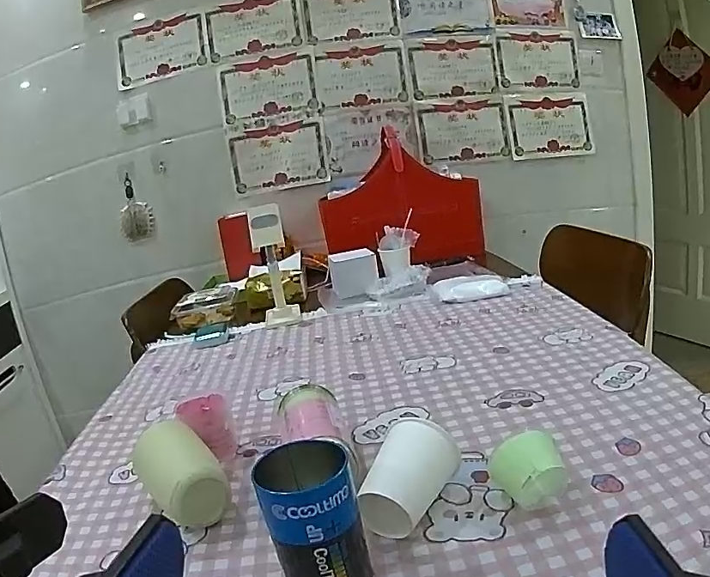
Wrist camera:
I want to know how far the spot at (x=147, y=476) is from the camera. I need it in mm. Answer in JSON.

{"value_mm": 464}

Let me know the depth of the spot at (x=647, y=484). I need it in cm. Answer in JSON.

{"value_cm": 39.8}

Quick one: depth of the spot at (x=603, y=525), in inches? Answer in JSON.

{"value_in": 14.3}

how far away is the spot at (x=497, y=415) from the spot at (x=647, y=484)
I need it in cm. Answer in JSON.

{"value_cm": 20.4}

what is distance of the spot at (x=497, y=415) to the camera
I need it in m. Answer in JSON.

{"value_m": 0.574}

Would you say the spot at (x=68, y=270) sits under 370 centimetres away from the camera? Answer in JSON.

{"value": true}

